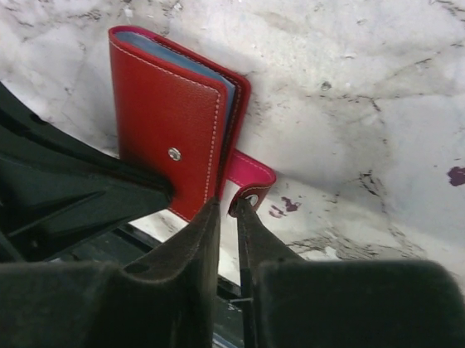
In the photo, the red card holder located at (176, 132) is found to the left of the gripper.
The depth of the red card holder is 166 mm.
